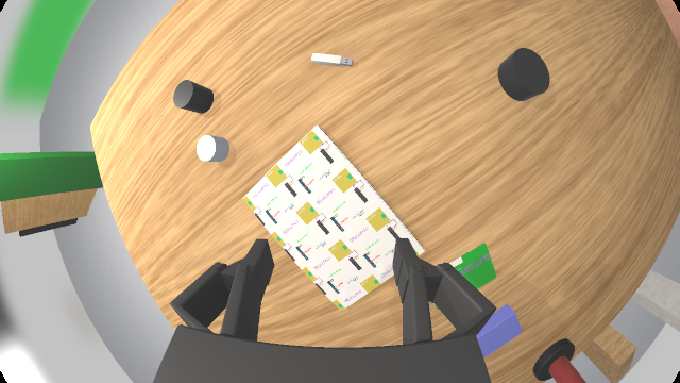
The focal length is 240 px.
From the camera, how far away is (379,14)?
0.230 m

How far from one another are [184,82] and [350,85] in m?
0.203

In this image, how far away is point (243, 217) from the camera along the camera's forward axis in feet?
0.909

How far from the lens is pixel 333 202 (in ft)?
0.806

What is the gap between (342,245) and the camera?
0.249 meters

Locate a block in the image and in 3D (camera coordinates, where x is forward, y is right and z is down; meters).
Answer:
(498, 330), at (0.220, 0.202, 0.176)

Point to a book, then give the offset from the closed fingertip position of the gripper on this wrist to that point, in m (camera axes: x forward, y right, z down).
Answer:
[329, 219], offset (0.110, -0.006, -0.008)

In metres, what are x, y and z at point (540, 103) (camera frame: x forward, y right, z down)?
(0.211, 0.251, -0.110)

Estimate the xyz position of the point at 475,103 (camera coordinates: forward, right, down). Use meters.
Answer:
(0.226, 0.152, -0.098)

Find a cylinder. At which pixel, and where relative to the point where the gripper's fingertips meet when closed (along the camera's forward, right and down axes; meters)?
[192,97], offset (0.092, -0.169, -0.148)

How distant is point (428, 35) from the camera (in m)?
0.225

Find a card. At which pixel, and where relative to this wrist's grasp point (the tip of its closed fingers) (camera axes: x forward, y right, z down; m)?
[475, 266], offset (0.104, 0.165, 0.052)

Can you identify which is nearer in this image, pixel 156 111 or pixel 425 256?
pixel 425 256

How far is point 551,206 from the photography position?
0.221 m

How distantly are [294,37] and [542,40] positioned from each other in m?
0.339

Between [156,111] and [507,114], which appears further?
[156,111]

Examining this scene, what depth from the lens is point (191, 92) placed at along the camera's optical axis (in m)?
0.227

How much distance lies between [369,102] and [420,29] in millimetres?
116

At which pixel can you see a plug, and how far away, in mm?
(330, 60), 234 mm

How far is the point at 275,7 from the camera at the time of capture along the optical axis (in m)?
0.246

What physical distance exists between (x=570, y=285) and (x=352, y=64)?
0.439 meters

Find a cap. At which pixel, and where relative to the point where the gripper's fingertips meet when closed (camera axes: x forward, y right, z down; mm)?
(213, 148), offset (106, -140, -86)

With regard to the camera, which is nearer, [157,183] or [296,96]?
[296,96]
